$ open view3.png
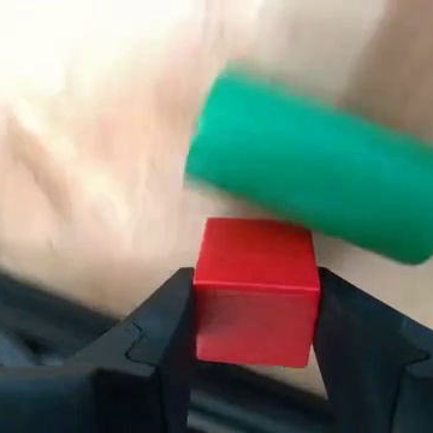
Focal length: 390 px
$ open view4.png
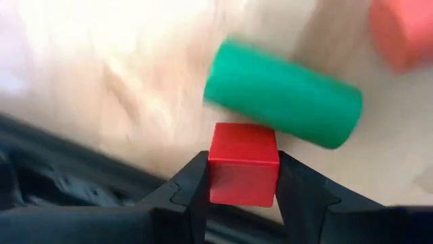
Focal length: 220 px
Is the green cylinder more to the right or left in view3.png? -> right
